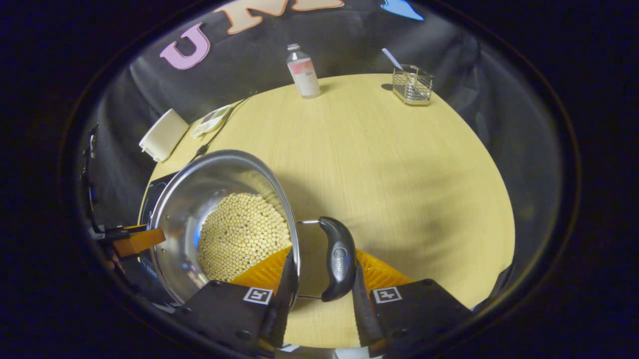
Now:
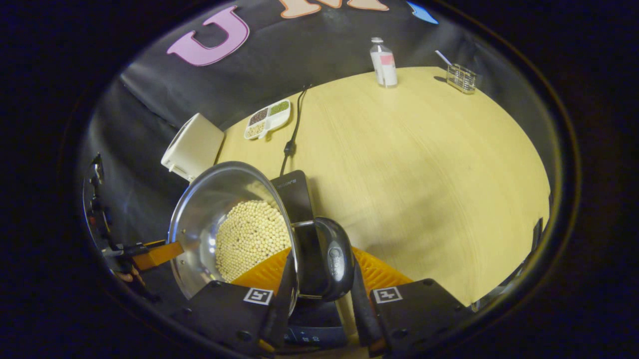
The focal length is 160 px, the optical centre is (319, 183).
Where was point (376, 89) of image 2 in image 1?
[299, 100]
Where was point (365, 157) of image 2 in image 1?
hidden
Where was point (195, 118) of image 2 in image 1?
[168, 113]
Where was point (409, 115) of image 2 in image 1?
[291, 130]
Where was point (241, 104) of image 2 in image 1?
[208, 103]
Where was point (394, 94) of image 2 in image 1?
[303, 106]
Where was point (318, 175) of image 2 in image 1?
hidden
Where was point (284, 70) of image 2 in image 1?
[236, 78]
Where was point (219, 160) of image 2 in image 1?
[178, 148]
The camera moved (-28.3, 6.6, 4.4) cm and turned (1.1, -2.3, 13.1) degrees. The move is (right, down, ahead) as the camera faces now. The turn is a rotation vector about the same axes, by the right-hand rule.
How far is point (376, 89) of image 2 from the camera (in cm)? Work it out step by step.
Match in image 1: (299, 100)
Lens distortion: too large to triangulate
Estimated depth ≈ 37.6 cm
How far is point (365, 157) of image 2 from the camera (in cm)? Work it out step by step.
Match in image 1: hidden, so can't triangulate
Estimated depth ≈ 28.4 cm
